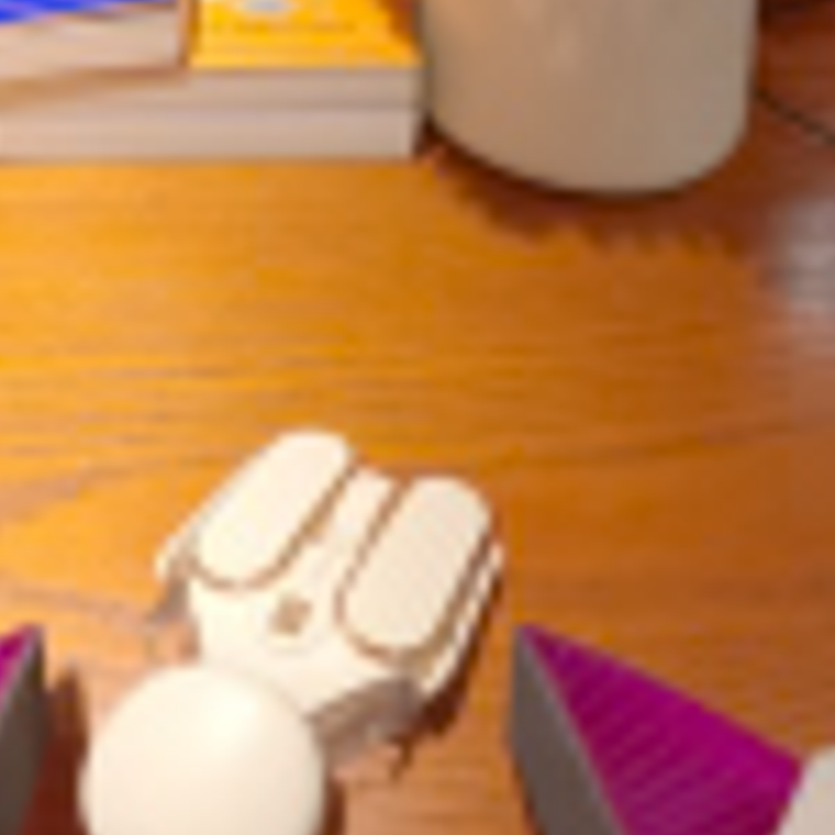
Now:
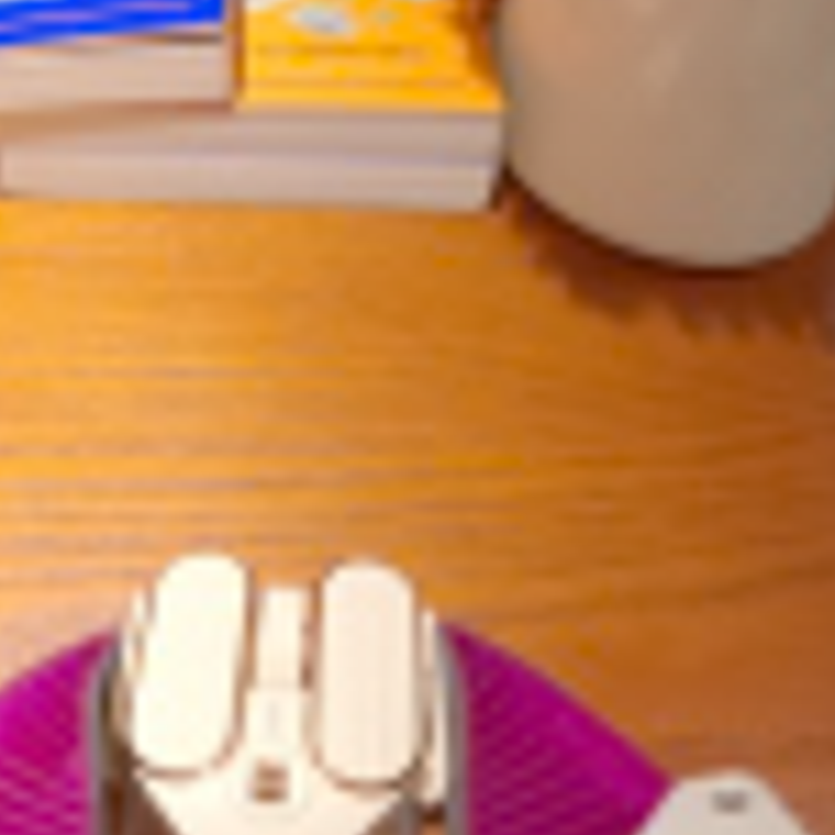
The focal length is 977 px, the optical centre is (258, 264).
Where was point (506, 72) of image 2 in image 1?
[424, 35]
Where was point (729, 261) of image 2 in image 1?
[635, 189]
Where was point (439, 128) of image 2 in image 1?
[364, 82]
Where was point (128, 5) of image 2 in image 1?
out of view
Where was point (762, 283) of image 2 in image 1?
[668, 209]
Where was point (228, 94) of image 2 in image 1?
[180, 58]
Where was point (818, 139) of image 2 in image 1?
[703, 71]
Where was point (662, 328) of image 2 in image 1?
[574, 246]
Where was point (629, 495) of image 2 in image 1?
[541, 376]
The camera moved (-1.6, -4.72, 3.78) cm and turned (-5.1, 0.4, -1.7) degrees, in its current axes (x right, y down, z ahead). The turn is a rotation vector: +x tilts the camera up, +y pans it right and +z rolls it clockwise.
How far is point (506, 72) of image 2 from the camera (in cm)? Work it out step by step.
Match in image 1: (424, 35)
Lens distortion: too large to triangulate
Depth by eye ≈ 27.8 cm
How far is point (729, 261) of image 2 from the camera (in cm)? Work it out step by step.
Match in image 1: (635, 189)
Lens distortion: too large to triangulate
Depth by eye ≈ 26.3 cm
